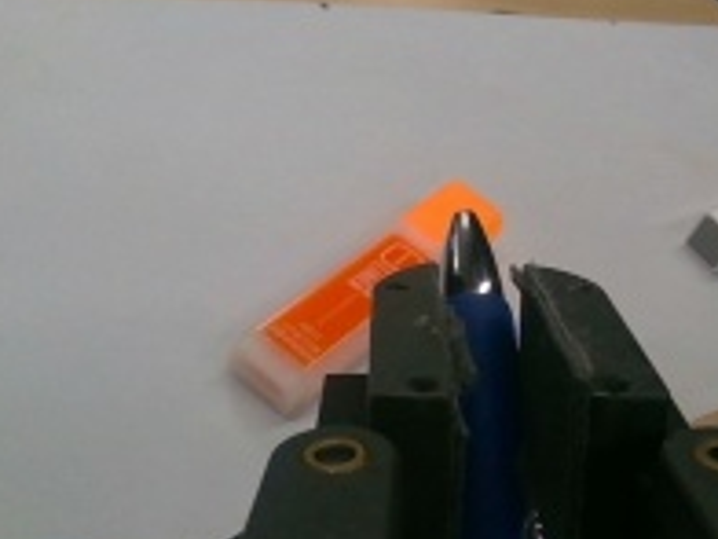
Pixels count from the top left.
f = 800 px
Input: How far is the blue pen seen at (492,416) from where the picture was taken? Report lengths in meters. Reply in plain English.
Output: Close to 0.093 m.
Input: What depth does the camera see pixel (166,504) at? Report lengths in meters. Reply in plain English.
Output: That's 0.193 m.
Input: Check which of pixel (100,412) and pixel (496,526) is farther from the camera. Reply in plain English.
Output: Probably pixel (100,412).
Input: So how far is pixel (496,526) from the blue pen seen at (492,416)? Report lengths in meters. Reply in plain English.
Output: Around 0.014 m, point to point.
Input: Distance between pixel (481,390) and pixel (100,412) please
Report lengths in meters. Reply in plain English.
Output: They're about 0.139 m apart.
